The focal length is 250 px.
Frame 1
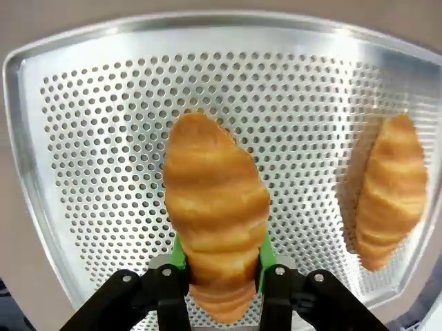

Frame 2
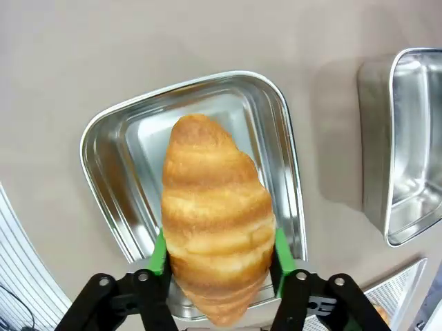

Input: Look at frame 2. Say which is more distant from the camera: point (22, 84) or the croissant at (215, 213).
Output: point (22, 84)
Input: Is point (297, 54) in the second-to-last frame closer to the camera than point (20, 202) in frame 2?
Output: yep
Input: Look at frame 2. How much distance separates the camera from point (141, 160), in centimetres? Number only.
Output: 19.3
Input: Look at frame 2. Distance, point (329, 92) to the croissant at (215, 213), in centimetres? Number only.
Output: 15.5
